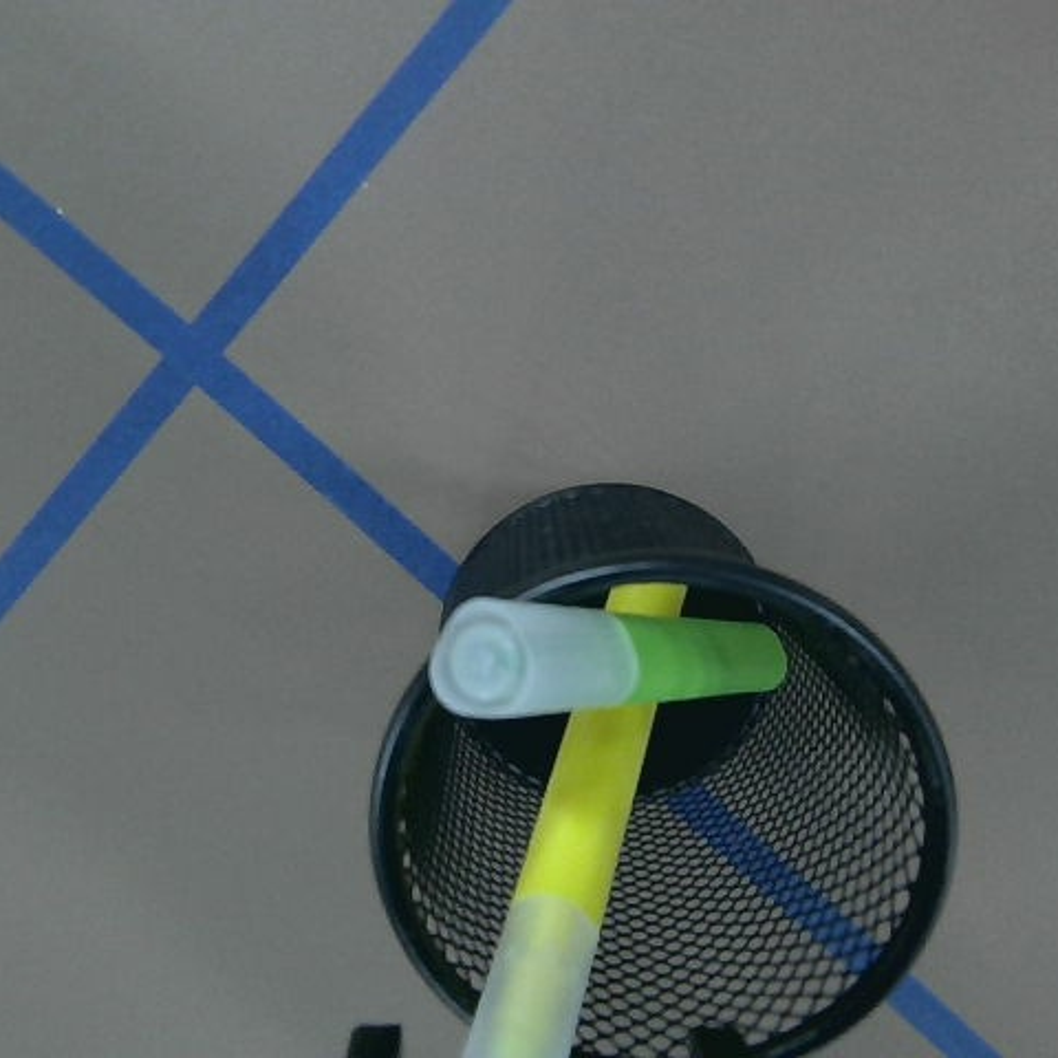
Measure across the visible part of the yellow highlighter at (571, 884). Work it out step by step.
True size ~ 1.4 cm
Opposite edges: (523, 869), (607, 895)
Size in the image = sqrt((607 - 523)**2 + (895 - 869)**2) = 88 px
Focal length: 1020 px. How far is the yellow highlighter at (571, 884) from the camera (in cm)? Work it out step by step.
Distance = focal length * true size / size in the image = 1020 * 1.4 / 88 = 16.2 cm
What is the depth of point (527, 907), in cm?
16.3
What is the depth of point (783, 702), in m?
0.232
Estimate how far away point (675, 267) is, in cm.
23.1
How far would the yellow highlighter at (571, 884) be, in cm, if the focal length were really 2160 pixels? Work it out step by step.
Distance = focal length * true size / size in the image = 2160 * 1.4 / 88 = 34.4 cm
